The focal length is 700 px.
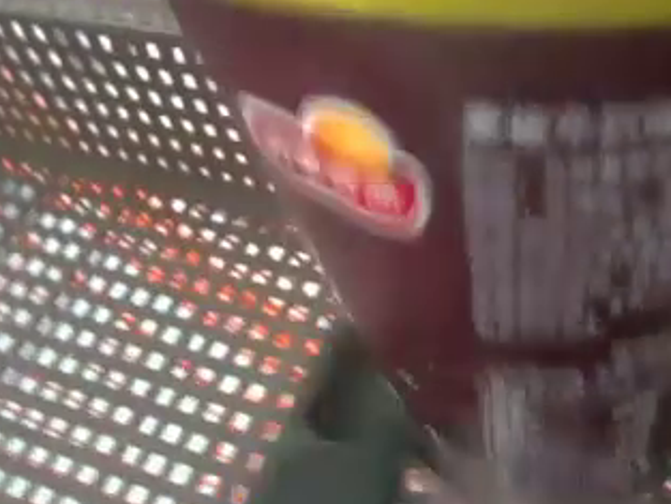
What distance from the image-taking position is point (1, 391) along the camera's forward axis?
0.967 feet

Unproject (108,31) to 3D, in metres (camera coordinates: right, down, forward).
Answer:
(-0.082, -0.082, 0.284)

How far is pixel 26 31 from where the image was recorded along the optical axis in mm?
305

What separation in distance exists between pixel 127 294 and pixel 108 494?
0.082 meters

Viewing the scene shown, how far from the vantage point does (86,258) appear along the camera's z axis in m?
0.322

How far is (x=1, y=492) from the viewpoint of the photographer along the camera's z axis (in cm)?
26.9

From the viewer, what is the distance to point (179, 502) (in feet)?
0.808

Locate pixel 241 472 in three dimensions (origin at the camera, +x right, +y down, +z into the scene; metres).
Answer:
(-0.031, 0.075, 0.246)

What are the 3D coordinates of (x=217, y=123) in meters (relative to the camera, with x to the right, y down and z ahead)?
(-0.044, -0.050, 0.288)

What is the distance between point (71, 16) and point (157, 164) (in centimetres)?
6.5

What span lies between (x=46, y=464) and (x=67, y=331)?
5.5 cm

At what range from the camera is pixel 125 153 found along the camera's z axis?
12.99 inches

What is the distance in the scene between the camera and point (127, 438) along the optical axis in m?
0.267

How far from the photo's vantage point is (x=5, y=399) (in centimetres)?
29.2

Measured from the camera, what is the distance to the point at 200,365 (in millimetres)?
276

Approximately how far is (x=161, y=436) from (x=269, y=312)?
0.191 feet

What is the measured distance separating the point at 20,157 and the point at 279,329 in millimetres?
171
